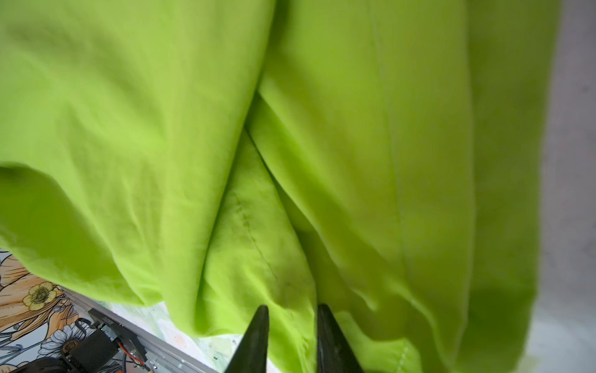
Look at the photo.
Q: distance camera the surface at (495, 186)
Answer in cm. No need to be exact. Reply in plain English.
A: That's 6 cm.
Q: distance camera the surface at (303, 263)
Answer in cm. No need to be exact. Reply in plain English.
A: That's 9 cm.
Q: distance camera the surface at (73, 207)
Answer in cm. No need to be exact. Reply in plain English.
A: That's 15 cm.
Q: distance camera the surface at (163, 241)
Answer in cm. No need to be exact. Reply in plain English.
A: That's 11 cm.
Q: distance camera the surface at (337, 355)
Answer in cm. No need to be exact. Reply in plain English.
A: That's 6 cm.
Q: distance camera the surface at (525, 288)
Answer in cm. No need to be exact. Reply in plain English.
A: That's 7 cm.
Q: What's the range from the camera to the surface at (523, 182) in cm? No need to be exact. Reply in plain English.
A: Approximately 6 cm.
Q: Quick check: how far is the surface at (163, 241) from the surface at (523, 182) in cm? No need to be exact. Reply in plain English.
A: Somewhere around 14 cm.
